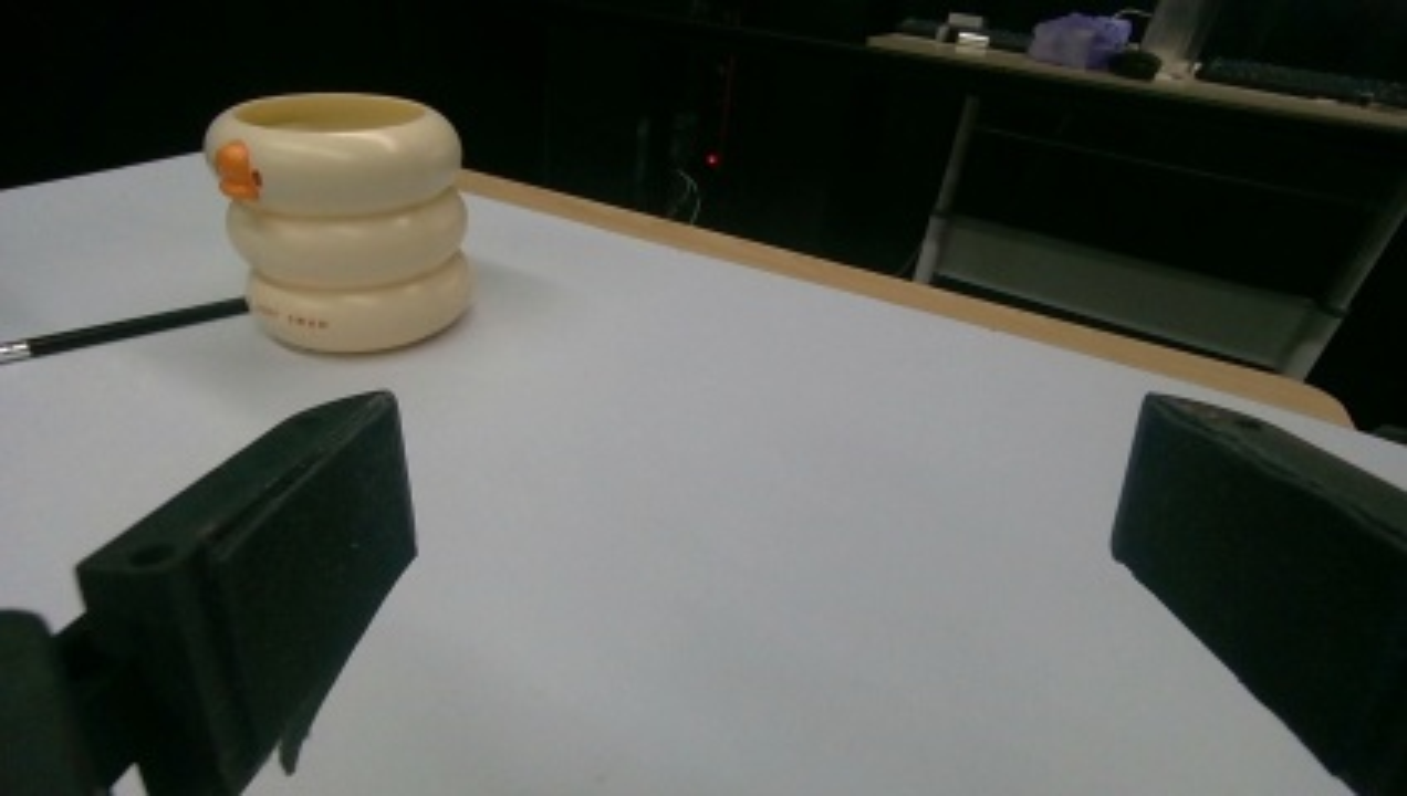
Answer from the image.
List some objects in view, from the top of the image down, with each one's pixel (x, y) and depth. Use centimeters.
- purple plastic bag: [1080, 41]; 106.6 cm
- black computer mouse: [1133, 64]; 103.5 cm
- black keyboard: [1252, 74]; 107.5 cm
- cream ribbed cup: [346, 213]; 29.3 cm
- black pen: [38, 346]; 31.1 cm

